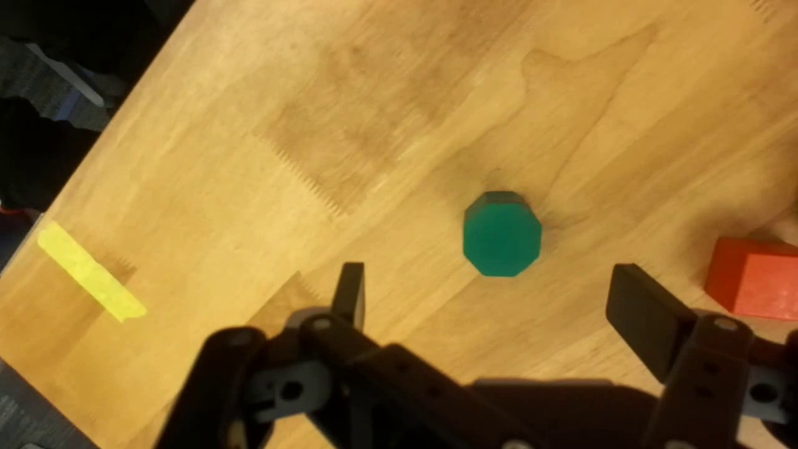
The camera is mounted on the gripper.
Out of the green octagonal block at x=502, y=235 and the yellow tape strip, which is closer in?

the green octagonal block

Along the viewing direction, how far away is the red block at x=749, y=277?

215 millimeters

